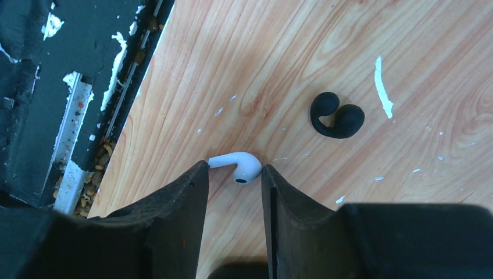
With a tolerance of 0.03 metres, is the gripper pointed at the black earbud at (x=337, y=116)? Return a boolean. false
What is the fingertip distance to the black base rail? around 0.112 metres
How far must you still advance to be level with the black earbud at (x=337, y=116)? around 0.009 metres
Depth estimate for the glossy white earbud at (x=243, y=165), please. around 0.146 metres
